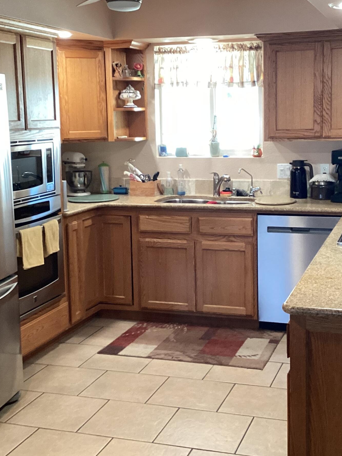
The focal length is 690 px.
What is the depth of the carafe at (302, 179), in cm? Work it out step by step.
Edge pixels: (301, 159), (301, 198)
Physical size ≈ 29.3 cm
Apparent size = 198 - 159 = 39 px
Distance from the camera = focal length × physical size / apparent size = 690 × 29.3 / 39 = 518.4 cm
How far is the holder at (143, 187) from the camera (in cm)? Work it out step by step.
Edge pixels: (128, 188), (161, 188)
Physical size ≈ 26.1 cm
Apparent size = 161 - 128 = 33 px
Distance from the camera = focal length × physical size / apparent size = 690 × 26.1 / 33 = 545.7 cm
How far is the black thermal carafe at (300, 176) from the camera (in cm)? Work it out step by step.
Edge pixels: (302, 159), (301, 198)
Physical size ≈ 29.4 cm
Apparent size = √((302 - 301)² + (198 - 159)²) = 39 px
Distance from the camera = focal length × physical size / apparent size = 690 × 29.4 / 39 = 520.2 cm
